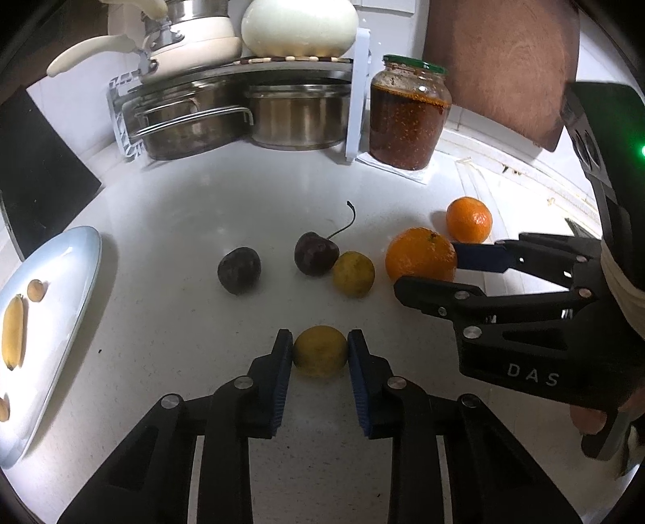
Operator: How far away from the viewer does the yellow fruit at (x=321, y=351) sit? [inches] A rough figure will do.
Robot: 4in
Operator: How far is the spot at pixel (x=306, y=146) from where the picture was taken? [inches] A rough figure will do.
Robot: 12in
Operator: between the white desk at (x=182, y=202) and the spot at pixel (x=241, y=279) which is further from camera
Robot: The white desk at (x=182, y=202)
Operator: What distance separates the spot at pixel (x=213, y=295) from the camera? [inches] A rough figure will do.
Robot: 6in
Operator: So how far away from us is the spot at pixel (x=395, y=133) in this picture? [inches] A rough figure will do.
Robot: 10in
